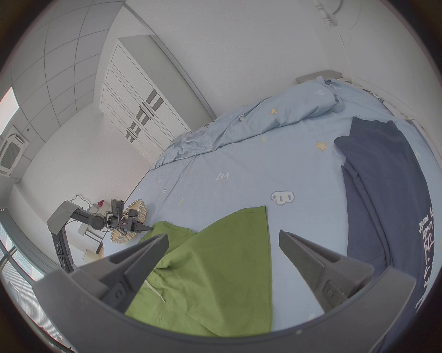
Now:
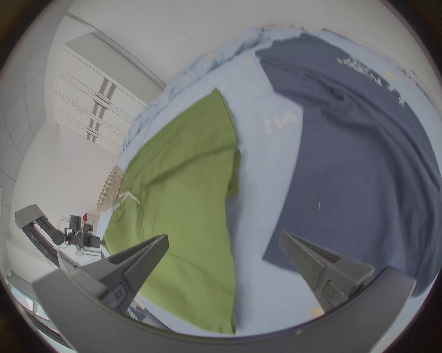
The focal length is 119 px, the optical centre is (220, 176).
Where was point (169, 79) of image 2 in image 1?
[219, 109]
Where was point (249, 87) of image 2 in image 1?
[322, 231]
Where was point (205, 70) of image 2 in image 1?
[262, 129]
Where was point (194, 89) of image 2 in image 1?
[246, 154]
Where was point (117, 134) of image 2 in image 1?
[155, 144]
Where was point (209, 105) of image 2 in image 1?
[263, 227]
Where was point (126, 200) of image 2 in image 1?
hidden
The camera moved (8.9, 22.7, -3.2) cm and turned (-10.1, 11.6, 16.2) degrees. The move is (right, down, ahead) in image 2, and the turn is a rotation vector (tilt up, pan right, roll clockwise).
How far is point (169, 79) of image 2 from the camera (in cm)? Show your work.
In image 1: (219, 109)
Lens distortion: too large to triangulate
Depth by eye ≈ 128.1 cm
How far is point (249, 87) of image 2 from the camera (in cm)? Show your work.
In image 1: (322, 231)
Lens distortion: too large to triangulate
Depth by eye ≈ 23.6 cm
